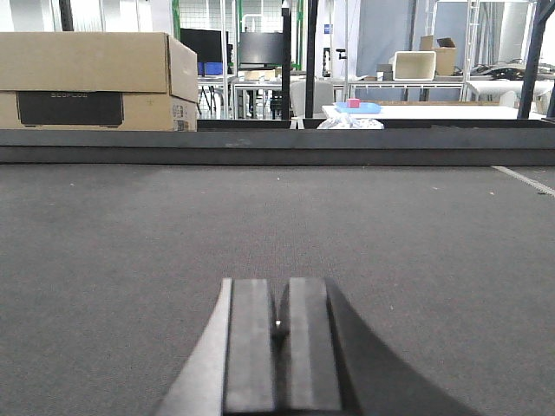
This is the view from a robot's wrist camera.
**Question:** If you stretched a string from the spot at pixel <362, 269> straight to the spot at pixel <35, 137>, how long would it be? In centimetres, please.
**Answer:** 81.6 centimetres.

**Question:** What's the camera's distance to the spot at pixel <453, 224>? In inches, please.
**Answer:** 24.4 inches.

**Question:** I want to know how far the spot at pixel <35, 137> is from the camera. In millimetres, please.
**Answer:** 962 millimetres.

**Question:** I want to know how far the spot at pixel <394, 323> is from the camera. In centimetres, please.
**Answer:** 39.5 centimetres.

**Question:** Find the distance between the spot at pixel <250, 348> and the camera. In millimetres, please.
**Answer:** 91 millimetres.

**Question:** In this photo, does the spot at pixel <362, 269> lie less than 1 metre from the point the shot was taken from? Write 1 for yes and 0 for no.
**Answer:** 1

